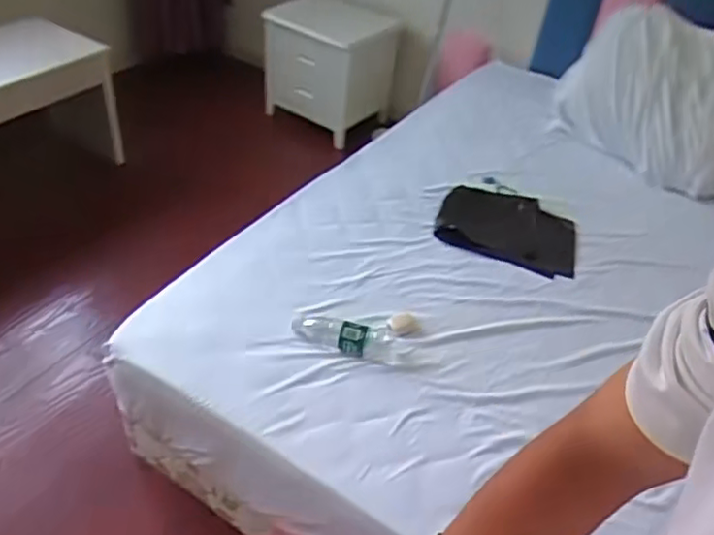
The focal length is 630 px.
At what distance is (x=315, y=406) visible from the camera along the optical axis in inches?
46.61

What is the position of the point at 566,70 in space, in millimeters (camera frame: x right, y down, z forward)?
(712, -673, 2161)

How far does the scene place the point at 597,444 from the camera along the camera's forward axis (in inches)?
18.13

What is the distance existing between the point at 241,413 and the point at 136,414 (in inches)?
12.37

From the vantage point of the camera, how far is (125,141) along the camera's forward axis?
2433 millimetres

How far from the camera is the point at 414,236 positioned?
5.053 feet

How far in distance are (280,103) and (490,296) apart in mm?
1133

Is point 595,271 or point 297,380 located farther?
point 595,271

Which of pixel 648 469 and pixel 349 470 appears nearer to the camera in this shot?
pixel 648 469

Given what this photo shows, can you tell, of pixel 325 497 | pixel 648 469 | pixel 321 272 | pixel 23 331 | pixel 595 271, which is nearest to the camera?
pixel 648 469

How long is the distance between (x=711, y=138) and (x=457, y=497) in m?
1.475

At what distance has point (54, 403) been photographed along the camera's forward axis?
64.18 inches

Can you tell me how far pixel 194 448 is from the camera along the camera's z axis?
1.275 m

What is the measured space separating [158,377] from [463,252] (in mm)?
747

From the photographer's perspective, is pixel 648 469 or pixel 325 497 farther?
pixel 325 497

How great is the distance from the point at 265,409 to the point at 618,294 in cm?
88.0

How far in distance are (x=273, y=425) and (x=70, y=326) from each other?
86.1 cm

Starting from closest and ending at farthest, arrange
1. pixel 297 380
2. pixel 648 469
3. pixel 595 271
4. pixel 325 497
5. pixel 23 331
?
pixel 648 469 → pixel 325 497 → pixel 297 380 → pixel 595 271 → pixel 23 331

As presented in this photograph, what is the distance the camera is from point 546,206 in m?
1.704

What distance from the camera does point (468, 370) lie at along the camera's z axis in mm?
1292

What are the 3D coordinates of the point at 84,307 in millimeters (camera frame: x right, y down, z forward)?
(-757, 112, 1765)

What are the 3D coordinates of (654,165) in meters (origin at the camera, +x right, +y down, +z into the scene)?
(0.929, -0.320, 1.982)

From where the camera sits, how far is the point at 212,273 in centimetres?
137.0
